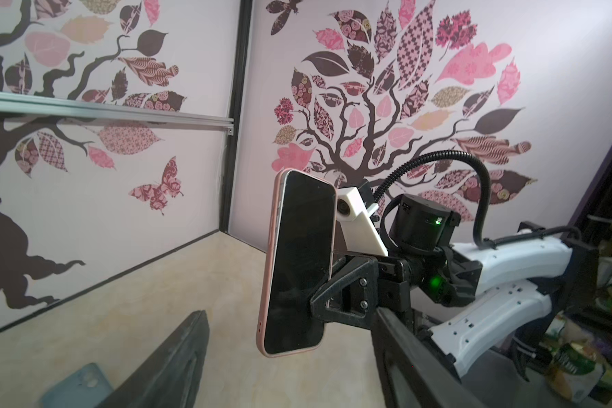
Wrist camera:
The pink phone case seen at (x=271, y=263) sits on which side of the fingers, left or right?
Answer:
left
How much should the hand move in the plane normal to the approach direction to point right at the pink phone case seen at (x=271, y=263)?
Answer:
left: 12 mm; down: 49 mm
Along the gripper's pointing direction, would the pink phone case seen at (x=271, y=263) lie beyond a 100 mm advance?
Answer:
nope
